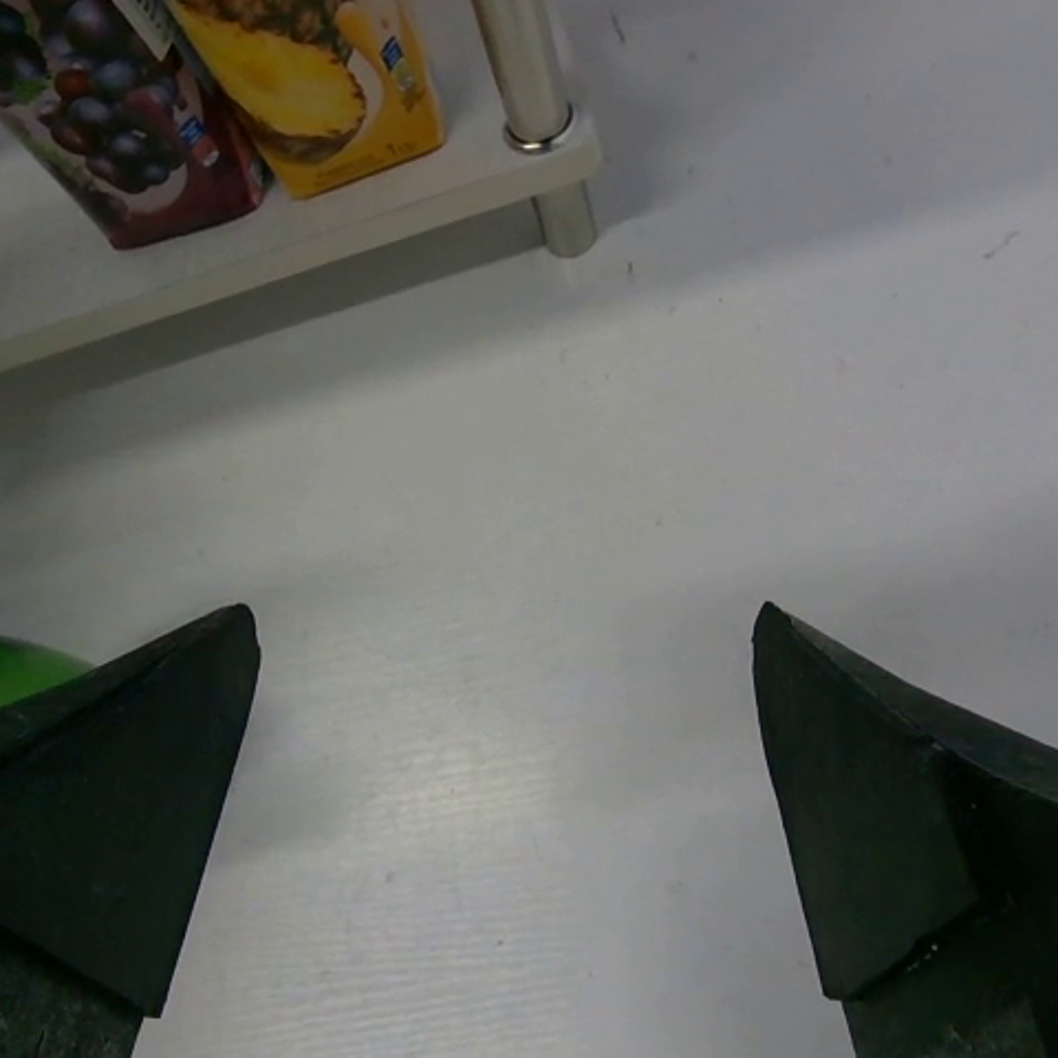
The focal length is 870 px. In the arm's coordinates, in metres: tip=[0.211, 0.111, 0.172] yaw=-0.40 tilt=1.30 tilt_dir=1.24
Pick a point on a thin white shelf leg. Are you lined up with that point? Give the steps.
Thin white shelf leg: at (549, 111)
Going straight down, the gripper lands at: (641, 768)
Error right in the image ≈ -0.013 m
Error up in the image ≈ 0.230 m
Image right, in the arm's axes = (cos(yaw), sin(yaw)) = (cos(-0.40), sin(-0.40)) = (0.921, -0.389)
Image up, in the arm's axes = (-sin(yaw), cos(yaw)) = (0.389, 0.921)
Move = error right × image right + error up × image up = -0.013 × (0.921, -0.389) + 0.230 × (0.389, 0.921) = (0.077, 0.217) m
New position = tip + move = (0.211, 0.111) + (0.077, 0.217) = (0.288, 0.328) m
Length of the move = √(0.077² + 0.217²) = 0.230 m
Lined up (within 0.02 m)? 0.230 ≥ 0.02, so no
